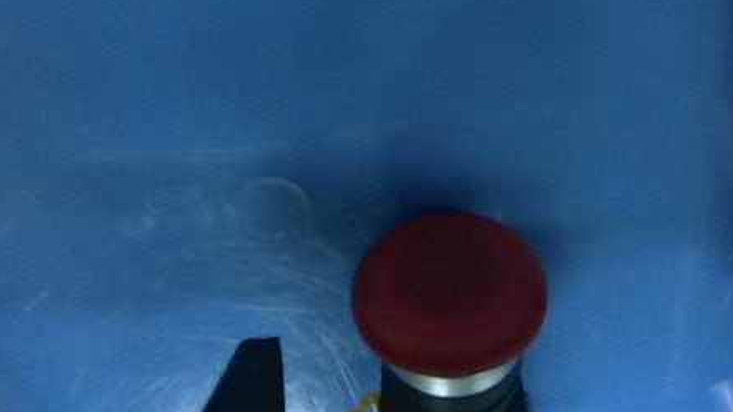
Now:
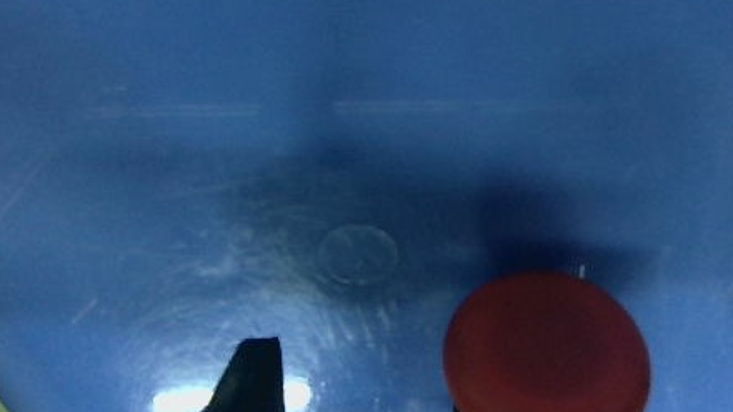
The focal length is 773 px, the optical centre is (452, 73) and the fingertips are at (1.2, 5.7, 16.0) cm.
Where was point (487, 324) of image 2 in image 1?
[392, 261]
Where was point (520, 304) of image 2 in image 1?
[425, 243]
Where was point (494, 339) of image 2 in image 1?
[400, 275]
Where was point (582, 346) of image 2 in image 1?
[483, 274]
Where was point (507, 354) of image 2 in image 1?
[412, 287]
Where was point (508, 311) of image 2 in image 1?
[414, 249]
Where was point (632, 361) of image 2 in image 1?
[528, 283]
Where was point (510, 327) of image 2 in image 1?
[415, 264]
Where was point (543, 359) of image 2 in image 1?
[447, 289]
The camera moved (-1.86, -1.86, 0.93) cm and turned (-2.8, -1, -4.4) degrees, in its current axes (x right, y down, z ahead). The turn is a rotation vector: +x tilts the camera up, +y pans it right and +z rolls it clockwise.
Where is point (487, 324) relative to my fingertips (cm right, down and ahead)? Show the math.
In image 1: (392, 261)
Lens distortion: small
Without the rotation = (392, 261) rotated by (2.8, 1, 4.4) degrees = (393, 217)
Disparity in y = 217 - 324 = -107 px
Pixels from centre = 217 - 73 = 144 px
Depth = (focal length × move down - pixels from centre × move ahead) / disparity = (773 × (-1.86) - 144 × 0.93) / (-107) = (-1437.78 - 133.92) / (-107) = -1571.7 / (-107) = 14.7 cm
Right of the camera = (x - centre x) × depth / focal length = (487 - 452) × 14.7 / 773 = 0.7 cm
Down from the camera = (y - centre y) × depth / focal length = (324 - 73) × 14.7 / 773 = 4.8 cm
Offset = (right, down, depth) - fingertips = (0.7, 4.8, 14.7) - (1.2, 5.7, 16.0) = (-0.5, -0.9, -1.3) cm
Is that point where the fingertips would close? maybe
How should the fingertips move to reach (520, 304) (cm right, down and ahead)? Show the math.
In image 1: (425, 243)
Lens distortion: small
Without the rotation = (425, 243) rotated by (2.8, 1, 4.4) degrees = (427, 202)
Disparity in y = 202 - 304 = -102 px
Pixels from centre = 202 - 73 = 129 px
Depth = (focal length × move down - pixels from centre × move ahead) / disparity = (773 × (-1.86) - 129 × 0.93) / (-102) = (-1437.78 - 119.97) / (-102) = -1557.75 / (-102) = 15.3 cm
Right of the camera = (x - centre x) × depth / focal length = (520 - 452) × 15.3 / 773 = 1.3 cm
Down from the camera = (y - centre y) × depth / focal length = (304 - 73) × 15.3 / 773 = 4.6 cm
Offset = (right, down, depth) - fingertips = (1.3, 4.6, 15.3) - (1.2, 5.7, 16.0) = (0.1, -1.1, -0.7) cm
Is that point where the fingertips would close? maybe
